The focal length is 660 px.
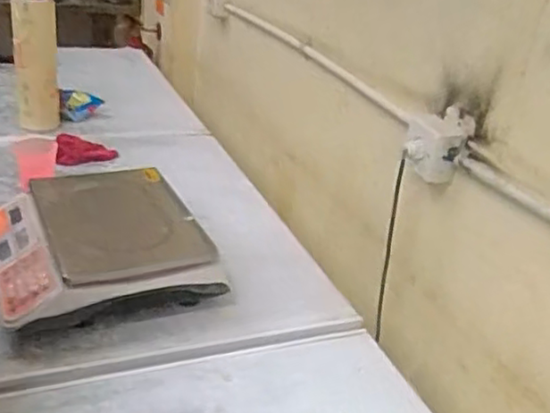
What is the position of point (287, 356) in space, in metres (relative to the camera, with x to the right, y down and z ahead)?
(0.019, 0.225, 0.999)

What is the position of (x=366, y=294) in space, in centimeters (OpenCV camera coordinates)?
(21.2, 20.3, 153.8)

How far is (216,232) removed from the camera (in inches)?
53.00

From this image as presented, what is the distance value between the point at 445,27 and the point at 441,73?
0.075 m

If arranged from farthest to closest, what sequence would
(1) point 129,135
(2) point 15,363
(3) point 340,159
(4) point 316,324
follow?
(1) point 129,135
(3) point 340,159
(4) point 316,324
(2) point 15,363

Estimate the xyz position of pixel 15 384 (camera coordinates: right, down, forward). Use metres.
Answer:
(-0.344, 0.236, 0.884)

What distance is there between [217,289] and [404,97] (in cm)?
48.4

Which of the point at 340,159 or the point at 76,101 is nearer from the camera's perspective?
the point at 340,159

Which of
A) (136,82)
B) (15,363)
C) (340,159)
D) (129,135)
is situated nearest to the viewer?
(15,363)

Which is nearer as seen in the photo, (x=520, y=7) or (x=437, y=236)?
(x=520, y=7)

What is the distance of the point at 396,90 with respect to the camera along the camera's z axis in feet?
4.019

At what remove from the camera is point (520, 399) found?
99.6cm

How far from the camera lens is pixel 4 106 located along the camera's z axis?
1765 millimetres

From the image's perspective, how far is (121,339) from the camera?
981 mm

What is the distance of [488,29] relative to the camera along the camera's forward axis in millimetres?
1000

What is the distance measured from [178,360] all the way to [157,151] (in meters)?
0.706

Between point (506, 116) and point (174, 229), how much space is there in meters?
0.539

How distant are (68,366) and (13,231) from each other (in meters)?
0.274

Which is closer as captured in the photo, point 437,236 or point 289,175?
point 437,236

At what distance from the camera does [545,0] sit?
2.918ft

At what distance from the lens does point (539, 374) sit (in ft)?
3.189

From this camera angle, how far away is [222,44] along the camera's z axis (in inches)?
82.91

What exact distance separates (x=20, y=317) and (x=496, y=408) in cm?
72.4
